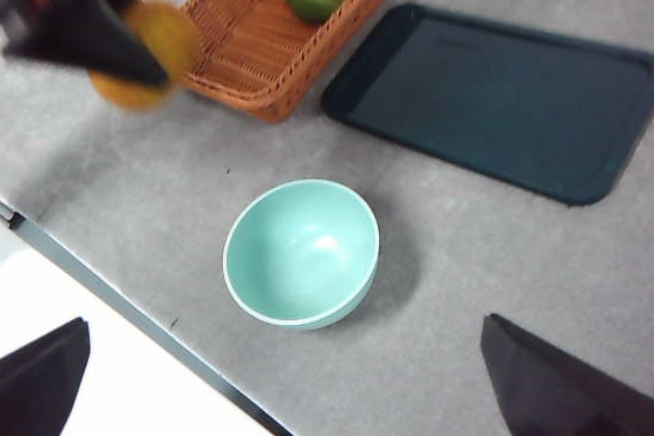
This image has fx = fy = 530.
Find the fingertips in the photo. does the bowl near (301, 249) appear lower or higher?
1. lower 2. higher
2
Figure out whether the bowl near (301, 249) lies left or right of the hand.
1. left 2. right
2
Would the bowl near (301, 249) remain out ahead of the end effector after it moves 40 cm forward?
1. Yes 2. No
2
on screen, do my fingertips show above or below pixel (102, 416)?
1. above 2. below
1
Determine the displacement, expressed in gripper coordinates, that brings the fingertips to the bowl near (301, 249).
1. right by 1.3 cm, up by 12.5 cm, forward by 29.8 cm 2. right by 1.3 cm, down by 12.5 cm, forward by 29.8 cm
2
